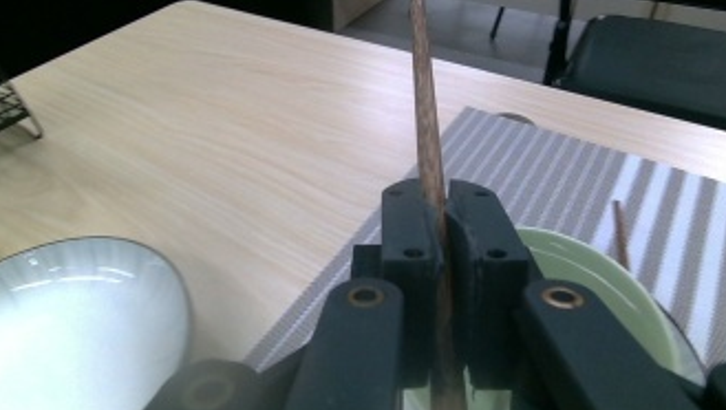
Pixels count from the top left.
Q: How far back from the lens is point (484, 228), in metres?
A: 0.085 m.
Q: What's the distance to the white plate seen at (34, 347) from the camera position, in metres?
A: 0.303 m.
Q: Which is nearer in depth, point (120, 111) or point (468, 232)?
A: Point (468, 232).
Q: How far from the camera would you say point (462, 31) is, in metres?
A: 1.946 m.
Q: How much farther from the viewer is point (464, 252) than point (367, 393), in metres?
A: 0.030 m.
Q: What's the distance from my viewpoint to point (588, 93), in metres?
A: 0.863 m.
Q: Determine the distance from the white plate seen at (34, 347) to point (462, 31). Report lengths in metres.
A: 1.930 m.
